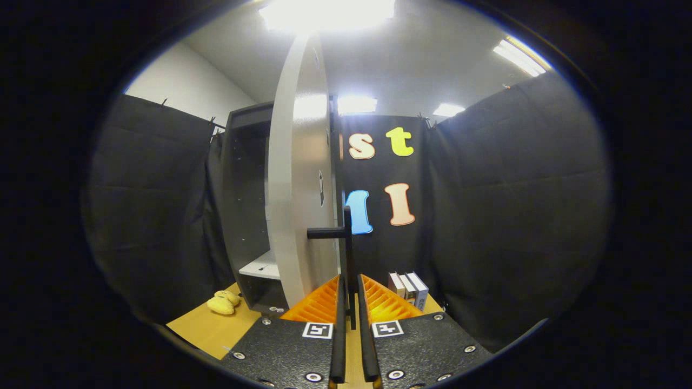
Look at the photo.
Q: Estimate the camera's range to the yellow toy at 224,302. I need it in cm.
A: approximately 49.4 cm
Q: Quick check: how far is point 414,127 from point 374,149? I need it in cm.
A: approximately 42.3 cm
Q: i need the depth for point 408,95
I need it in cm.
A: approximately 221.8 cm
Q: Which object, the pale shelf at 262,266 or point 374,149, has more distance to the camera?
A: point 374,149
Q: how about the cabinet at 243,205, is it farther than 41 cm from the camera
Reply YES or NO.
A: YES
